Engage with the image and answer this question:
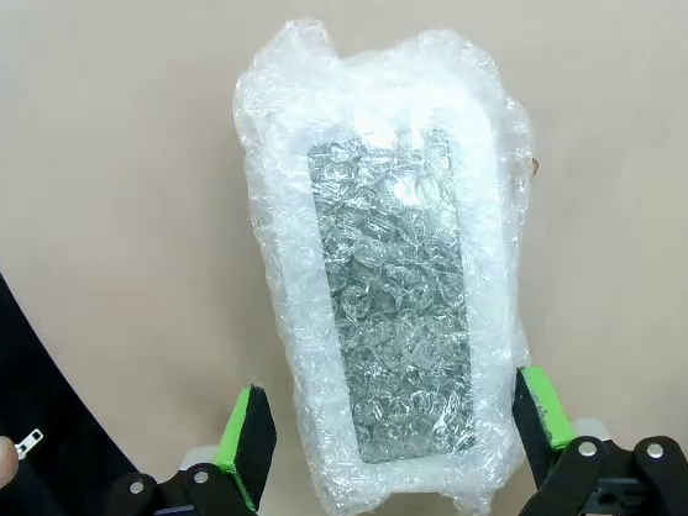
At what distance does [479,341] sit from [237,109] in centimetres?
10.5

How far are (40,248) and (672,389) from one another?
1.132ft

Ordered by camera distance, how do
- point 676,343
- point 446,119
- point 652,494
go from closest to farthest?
point 652,494
point 446,119
point 676,343

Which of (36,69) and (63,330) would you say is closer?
(36,69)

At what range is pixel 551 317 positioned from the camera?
18.7cm

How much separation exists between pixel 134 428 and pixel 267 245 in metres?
0.14

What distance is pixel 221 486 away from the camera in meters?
0.09

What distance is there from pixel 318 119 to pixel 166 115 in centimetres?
8.7

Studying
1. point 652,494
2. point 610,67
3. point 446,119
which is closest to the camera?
point 652,494

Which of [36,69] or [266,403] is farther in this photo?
[36,69]

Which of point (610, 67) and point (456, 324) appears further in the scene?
point (610, 67)

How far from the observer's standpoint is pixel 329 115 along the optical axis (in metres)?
0.12

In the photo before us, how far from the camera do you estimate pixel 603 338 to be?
7.46 inches

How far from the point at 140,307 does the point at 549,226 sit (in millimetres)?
186

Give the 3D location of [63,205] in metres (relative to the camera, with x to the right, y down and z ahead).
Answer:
(-0.133, -0.025, 0.182)

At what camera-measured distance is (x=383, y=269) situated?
13.1 cm

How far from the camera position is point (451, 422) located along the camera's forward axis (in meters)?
0.14

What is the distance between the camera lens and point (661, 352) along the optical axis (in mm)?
191

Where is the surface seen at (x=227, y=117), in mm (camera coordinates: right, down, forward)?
(-48, -57, 172)

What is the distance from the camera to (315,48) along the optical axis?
123mm

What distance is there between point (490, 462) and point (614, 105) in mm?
160

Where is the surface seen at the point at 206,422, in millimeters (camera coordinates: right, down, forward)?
(-68, 80, 202)

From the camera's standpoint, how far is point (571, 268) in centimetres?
18.2
